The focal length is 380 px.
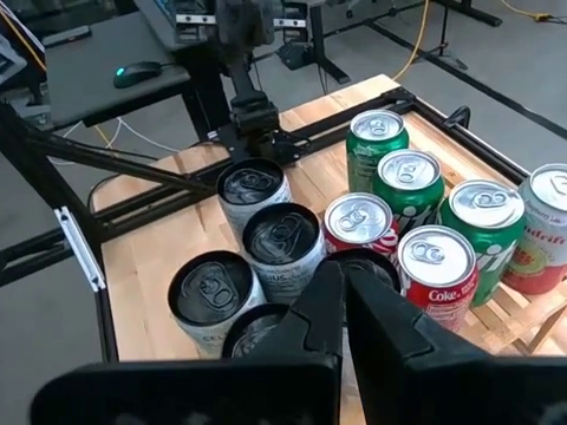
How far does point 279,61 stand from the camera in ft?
9.727

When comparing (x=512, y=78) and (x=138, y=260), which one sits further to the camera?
(x=512, y=78)

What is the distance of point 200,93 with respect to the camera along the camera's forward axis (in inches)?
43.89

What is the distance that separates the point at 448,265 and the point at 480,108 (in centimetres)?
230.9

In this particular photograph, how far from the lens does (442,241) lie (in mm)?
276

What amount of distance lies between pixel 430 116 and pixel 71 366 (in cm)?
155.5

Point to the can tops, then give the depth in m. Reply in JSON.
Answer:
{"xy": [437, 257], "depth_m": 0.268}

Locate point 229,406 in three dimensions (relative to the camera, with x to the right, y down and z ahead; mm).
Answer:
(-5, 18, 36)

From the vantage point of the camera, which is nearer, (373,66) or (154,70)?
(154,70)

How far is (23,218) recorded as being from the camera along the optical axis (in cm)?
215.5

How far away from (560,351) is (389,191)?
366 mm

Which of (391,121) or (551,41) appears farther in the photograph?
(551,41)

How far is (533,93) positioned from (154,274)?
8.158 feet

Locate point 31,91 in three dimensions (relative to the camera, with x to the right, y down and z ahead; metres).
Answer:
(-1.647, -0.795, 2.636)

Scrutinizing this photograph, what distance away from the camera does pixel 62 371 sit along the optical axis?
1.518 meters

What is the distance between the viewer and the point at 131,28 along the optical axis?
1290mm

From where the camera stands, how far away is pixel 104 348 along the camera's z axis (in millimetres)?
601

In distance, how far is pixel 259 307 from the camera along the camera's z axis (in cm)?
22.6
